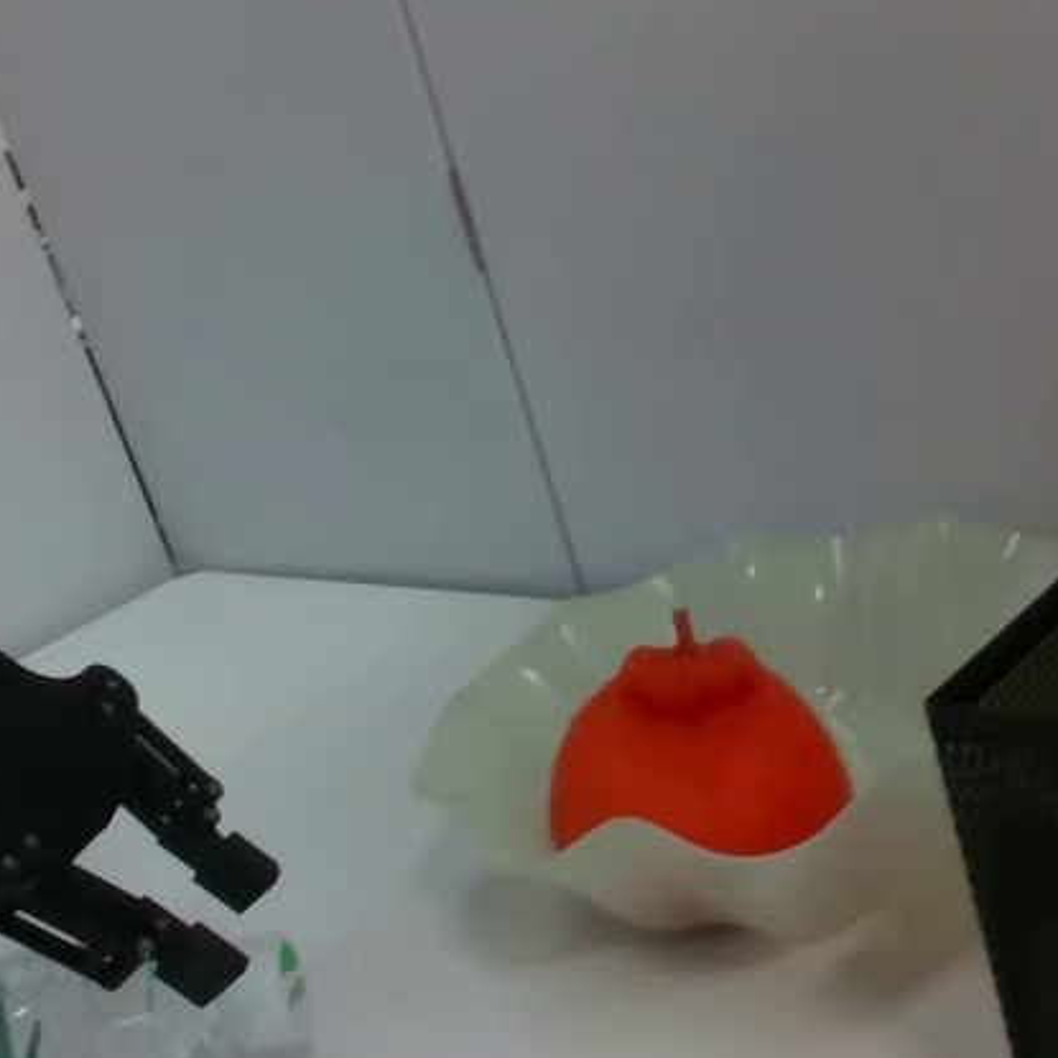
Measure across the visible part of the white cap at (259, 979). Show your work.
Physical span ≈ 3.3 cm
Opposite edges: (253, 936), (270, 1052)
Span in the image = √((270 - 253)² + (1052 - 936)²) = 117 px
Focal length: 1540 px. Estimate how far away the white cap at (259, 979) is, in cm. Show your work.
Distance = focal length × physical span / span in the image = 1540 × 3.3 / 117 = 43.4 cm
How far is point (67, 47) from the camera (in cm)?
88.5
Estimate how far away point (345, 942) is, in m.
0.523
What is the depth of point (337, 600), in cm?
88.3
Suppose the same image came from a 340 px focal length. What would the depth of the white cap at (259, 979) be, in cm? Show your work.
Distance = focal length × physical span / span in the image = 340 × 3.3 / 117 = 9.6 cm
